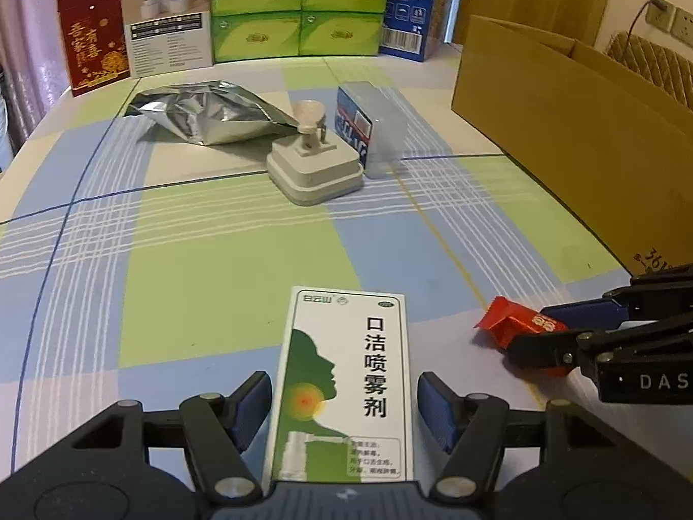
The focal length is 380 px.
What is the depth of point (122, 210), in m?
0.26
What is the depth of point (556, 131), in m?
0.29
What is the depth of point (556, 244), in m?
0.28
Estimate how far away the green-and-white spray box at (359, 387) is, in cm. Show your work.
Real size: about 4.9 cm
Edge pixels: (275, 390), (410, 386)
Size in the image = sqrt((410 - 275)^2 + (390 - 386)^2) = 135 px
Depth = focal length * real size / size in the image = 380 * 4.9 / 135 = 13.8 cm
